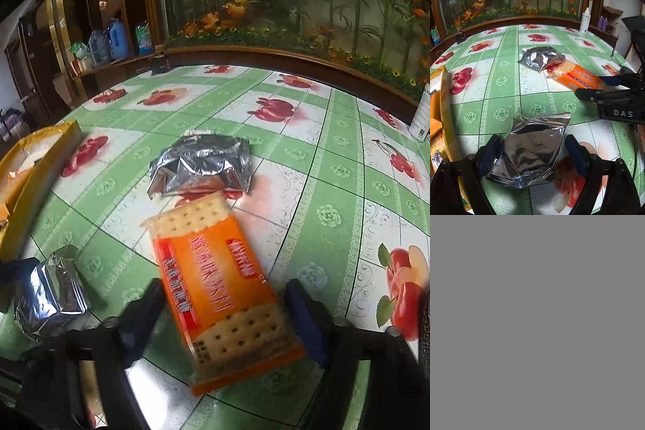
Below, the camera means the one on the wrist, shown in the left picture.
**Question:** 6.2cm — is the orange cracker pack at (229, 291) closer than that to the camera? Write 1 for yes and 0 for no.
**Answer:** 0

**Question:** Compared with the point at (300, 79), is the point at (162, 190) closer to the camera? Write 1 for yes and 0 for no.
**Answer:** 1

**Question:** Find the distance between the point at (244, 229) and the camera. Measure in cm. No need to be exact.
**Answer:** 15cm

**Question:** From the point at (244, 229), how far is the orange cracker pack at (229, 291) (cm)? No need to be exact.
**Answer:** 6cm

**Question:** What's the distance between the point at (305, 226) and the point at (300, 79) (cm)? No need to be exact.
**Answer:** 41cm

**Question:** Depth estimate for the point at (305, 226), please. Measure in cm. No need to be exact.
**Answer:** 14cm

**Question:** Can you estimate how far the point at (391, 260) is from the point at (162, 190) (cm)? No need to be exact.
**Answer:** 20cm

